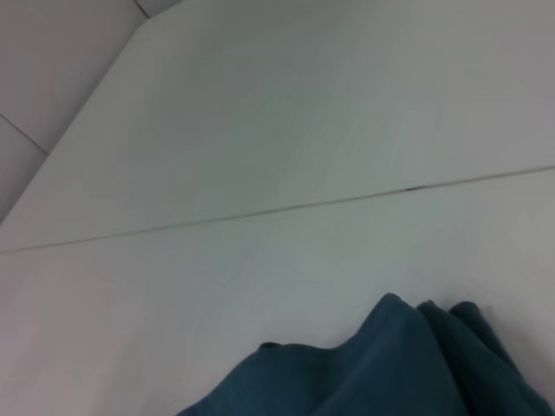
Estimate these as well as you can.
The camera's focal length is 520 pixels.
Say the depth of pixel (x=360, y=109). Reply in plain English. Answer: Pixel (x=360, y=109) sits about 48.9 cm away.
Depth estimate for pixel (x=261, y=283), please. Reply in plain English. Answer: It's roughly 41.6 cm from the lens.
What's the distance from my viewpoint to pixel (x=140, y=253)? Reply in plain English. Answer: I'd say 54.7 cm.
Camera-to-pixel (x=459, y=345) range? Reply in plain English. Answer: Somewhere near 26.7 cm.
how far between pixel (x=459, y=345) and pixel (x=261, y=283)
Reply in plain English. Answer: Estimated: 18.3 cm.
